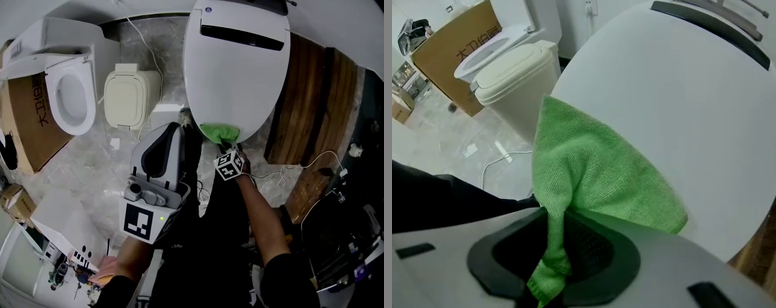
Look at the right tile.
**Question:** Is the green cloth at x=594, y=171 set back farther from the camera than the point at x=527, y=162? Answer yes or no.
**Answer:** no

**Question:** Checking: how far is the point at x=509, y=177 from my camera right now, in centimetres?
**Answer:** 59.8 cm

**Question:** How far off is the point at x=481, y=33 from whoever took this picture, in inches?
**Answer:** 19.0 in

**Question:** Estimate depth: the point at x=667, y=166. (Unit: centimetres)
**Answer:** 11.8 cm

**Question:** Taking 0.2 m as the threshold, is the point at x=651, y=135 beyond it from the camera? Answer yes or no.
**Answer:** no

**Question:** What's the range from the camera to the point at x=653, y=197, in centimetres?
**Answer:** 11.6 cm

